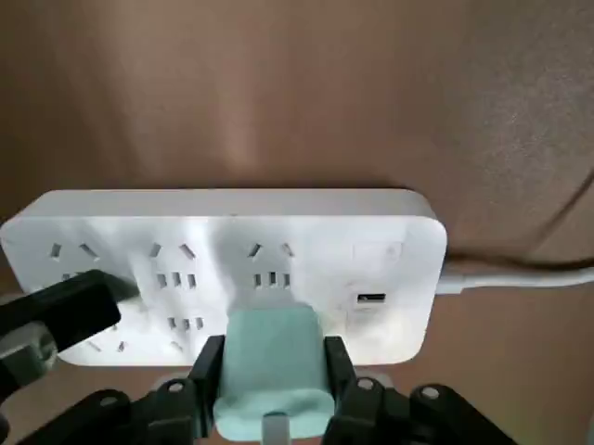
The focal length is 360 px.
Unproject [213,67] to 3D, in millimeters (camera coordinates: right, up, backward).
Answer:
(-32, 60, -137)

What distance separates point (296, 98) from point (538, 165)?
114 mm

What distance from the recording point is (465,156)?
0.158 meters

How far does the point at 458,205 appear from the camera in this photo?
17.0cm

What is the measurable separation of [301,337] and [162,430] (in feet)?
0.214

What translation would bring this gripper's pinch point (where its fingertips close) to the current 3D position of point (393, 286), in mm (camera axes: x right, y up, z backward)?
(50, 28, -1)

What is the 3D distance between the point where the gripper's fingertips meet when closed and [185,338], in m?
0.047

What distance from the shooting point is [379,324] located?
0.550ft

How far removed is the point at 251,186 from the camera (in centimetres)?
16.2

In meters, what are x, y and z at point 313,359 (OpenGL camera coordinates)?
(0.005, -0.049, -0.129)

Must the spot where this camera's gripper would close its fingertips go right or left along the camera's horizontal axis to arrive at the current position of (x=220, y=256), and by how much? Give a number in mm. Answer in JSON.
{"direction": "left", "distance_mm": 23}

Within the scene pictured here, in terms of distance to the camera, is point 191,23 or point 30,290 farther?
point 30,290

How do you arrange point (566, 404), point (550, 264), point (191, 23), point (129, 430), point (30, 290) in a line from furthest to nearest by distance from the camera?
point (566, 404), point (550, 264), point (30, 290), point (191, 23), point (129, 430)

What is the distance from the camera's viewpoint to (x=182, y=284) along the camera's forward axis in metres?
0.154

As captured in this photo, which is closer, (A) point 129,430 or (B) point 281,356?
(A) point 129,430

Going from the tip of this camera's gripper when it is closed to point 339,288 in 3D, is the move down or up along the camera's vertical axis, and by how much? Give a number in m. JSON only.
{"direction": "up", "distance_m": 0.026}

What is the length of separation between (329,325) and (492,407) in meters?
0.170

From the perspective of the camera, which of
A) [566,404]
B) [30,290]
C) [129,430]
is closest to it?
[129,430]

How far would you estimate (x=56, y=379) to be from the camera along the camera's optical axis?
222mm

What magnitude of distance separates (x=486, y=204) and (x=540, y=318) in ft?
0.304

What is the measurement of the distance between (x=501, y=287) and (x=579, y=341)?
76 millimetres

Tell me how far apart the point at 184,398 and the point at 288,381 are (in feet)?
0.116

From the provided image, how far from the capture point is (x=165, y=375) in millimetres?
223

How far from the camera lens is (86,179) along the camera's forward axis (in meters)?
0.157

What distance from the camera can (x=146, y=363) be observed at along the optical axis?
17.8 cm

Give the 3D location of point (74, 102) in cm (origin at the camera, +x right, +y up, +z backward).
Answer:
(-8.9, 4.8, -14.2)

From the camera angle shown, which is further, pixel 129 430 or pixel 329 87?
pixel 329 87
